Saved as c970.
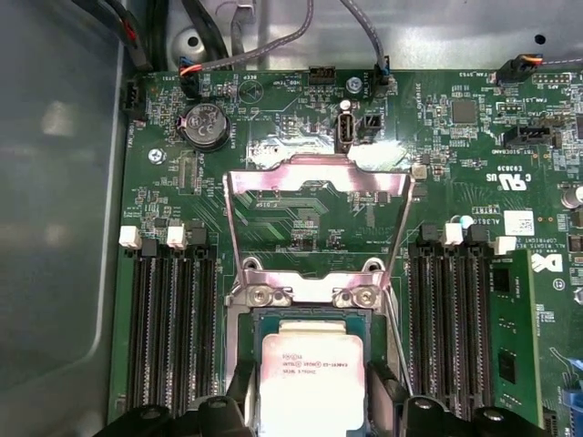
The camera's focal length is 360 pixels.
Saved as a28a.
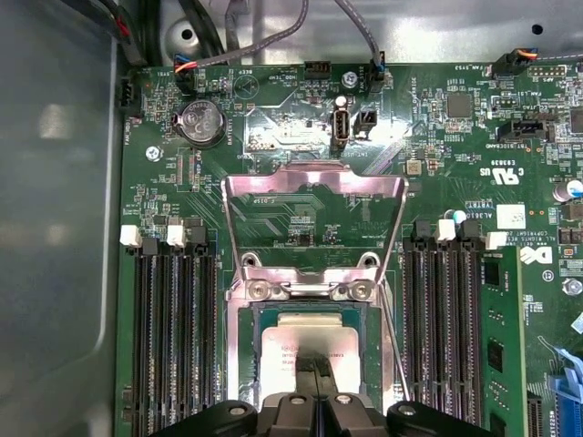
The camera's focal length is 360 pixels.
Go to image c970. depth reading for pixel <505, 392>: 14 centimeters
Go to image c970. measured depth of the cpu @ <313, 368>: 15 centimeters
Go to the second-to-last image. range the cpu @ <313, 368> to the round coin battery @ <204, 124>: 12 centimeters
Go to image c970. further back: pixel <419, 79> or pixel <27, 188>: Pixel <419, 79>
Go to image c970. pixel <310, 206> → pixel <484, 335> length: 9 centimeters
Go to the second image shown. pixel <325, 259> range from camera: 17 centimeters
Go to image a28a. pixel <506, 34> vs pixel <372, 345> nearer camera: Pixel <372, 345>
